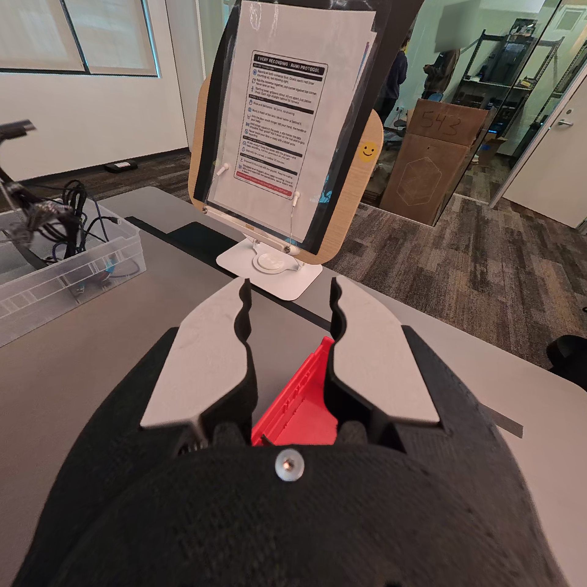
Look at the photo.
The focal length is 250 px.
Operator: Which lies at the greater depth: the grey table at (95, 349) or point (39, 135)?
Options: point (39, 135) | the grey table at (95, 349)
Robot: point (39, 135)
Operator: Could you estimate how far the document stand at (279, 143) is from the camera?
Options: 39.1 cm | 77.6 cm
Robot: 39.1 cm
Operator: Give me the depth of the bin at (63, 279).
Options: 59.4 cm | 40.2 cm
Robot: 40.2 cm
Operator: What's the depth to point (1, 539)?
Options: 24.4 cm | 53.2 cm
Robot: 24.4 cm
